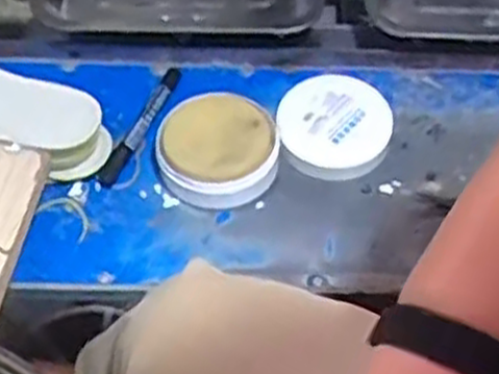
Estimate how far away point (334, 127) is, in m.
0.735
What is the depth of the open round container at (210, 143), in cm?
71.8
